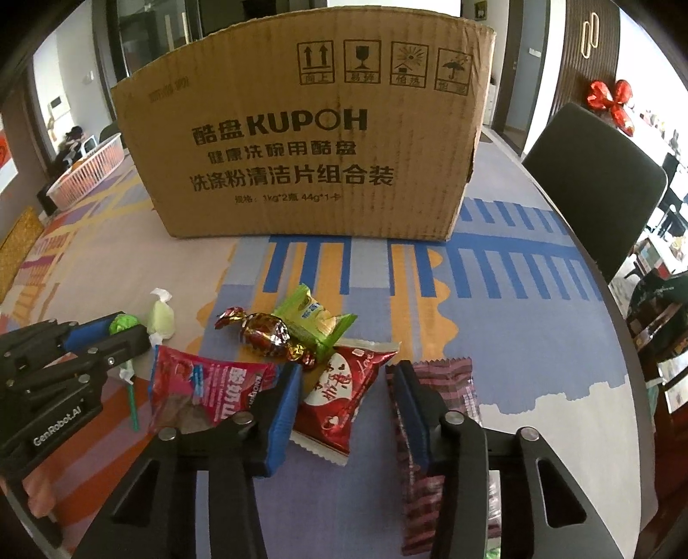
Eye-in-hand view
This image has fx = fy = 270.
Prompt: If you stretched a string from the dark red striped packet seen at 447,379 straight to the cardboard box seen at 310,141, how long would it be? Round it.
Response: My estimate is 6in.

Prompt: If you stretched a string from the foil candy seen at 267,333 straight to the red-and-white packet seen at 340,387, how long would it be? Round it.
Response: My estimate is 2in.

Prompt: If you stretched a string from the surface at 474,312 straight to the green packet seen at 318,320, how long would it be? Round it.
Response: My estimate is 4in.

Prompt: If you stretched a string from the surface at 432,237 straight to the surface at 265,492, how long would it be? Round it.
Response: My estimate is 7in.

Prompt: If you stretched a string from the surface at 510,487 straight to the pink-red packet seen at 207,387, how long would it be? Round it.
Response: My estimate is 5in.

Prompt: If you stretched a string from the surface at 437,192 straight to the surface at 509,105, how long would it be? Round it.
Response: My estimate is 142in.

